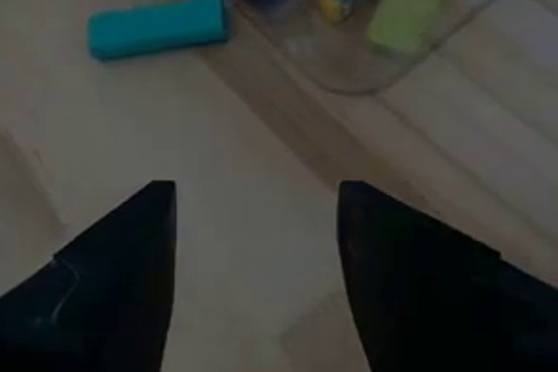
### If this photo were flipped left-to-right, would the green block located at [407, 14] be to the left or right of the blue block located at [148, 29]?
A) right
B) left
B

### Does dragging the blue block located at [148, 29] rightward take it away from the middle of the image?
A) no
B) yes
A

